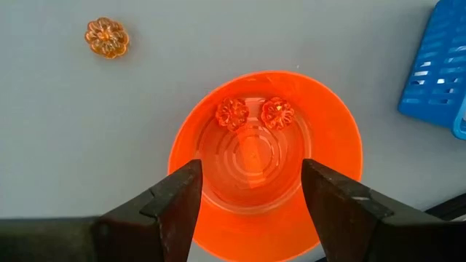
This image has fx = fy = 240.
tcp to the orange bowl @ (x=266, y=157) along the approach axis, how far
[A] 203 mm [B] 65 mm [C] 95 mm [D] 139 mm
B
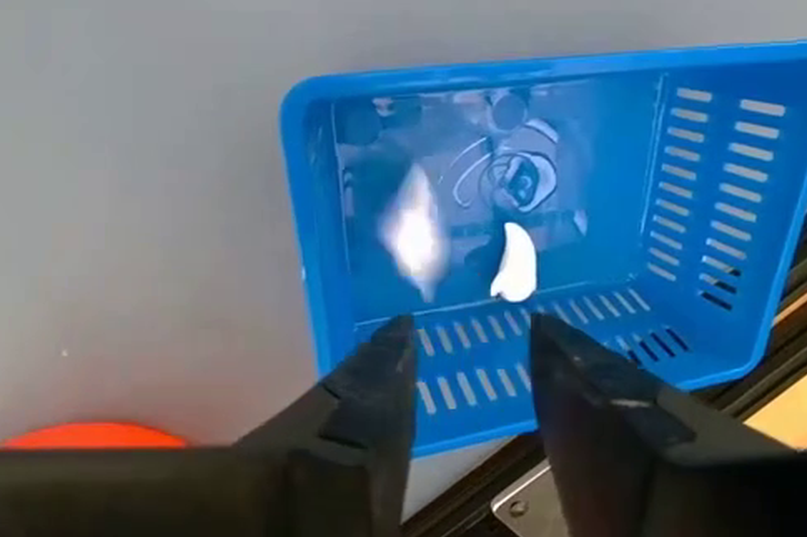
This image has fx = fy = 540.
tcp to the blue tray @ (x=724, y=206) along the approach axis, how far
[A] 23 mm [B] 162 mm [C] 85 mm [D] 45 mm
C
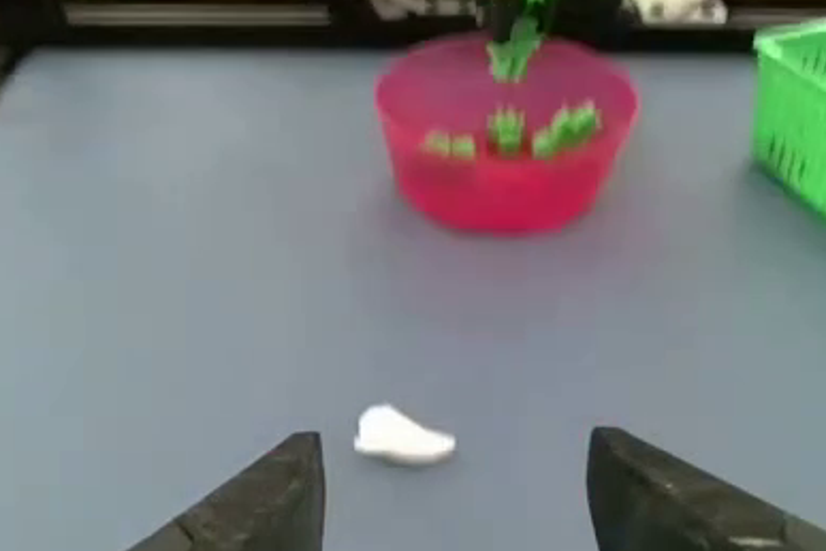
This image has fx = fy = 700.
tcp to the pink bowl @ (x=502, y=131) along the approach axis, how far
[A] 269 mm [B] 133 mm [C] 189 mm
A
